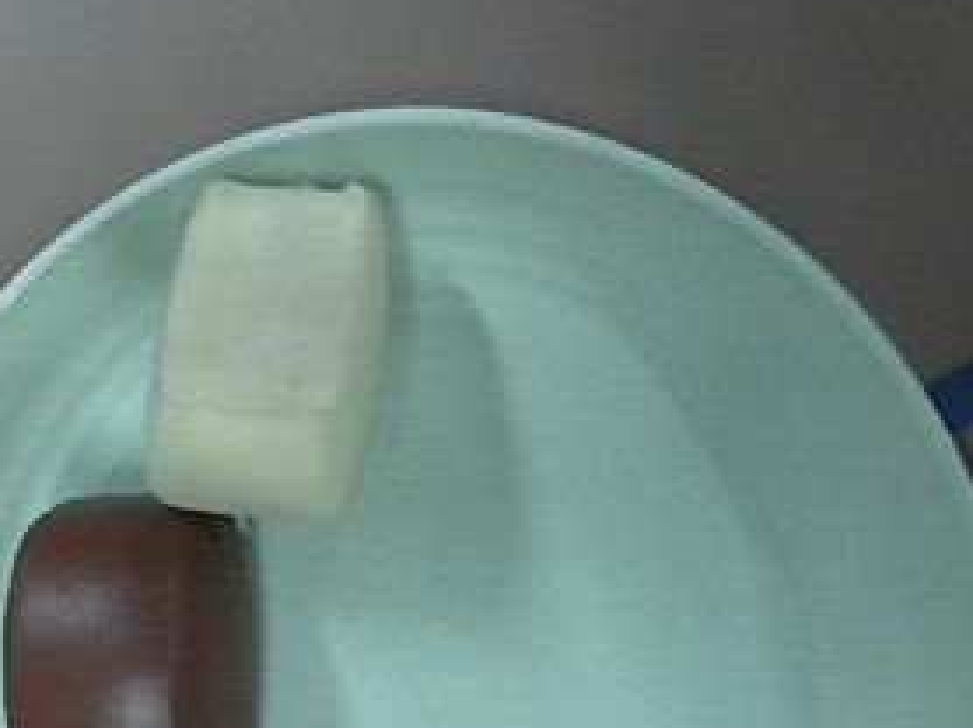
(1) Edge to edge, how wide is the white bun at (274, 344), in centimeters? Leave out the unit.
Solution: 3.8
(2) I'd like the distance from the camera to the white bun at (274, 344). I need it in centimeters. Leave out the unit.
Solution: 26.7
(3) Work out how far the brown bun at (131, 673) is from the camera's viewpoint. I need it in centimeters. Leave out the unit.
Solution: 26.6
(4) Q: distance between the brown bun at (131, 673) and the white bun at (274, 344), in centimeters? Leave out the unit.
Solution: 5.9
